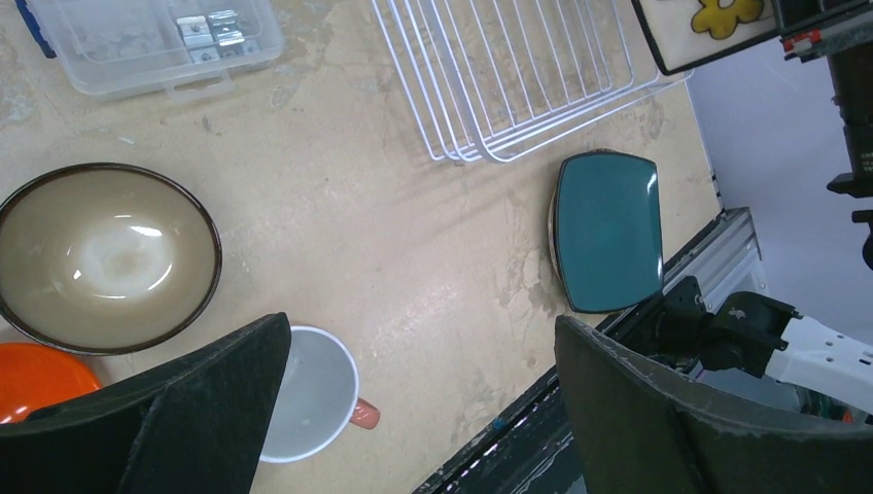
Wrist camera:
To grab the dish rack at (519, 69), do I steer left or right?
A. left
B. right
B
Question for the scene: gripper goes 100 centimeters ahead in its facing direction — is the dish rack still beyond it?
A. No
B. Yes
A
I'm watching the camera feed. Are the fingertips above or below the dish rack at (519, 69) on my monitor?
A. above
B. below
B
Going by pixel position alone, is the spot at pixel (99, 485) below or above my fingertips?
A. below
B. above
A
